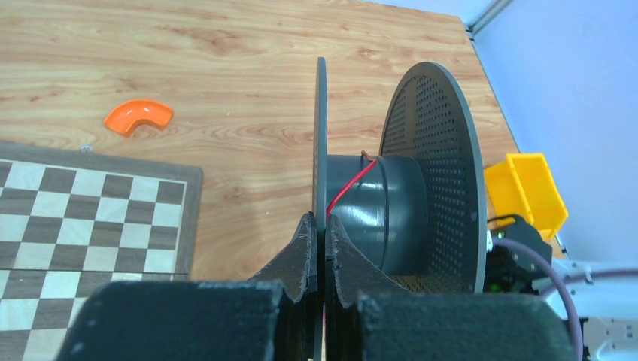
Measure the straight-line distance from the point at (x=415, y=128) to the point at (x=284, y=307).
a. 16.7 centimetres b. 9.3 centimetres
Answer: a. 16.7 centimetres
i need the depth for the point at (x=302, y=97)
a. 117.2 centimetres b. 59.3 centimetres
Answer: b. 59.3 centimetres
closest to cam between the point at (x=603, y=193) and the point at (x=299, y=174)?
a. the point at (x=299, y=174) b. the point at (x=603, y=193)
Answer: a. the point at (x=299, y=174)
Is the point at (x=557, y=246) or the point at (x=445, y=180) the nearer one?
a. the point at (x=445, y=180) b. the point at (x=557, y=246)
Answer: a. the point at (x=445, y=180)
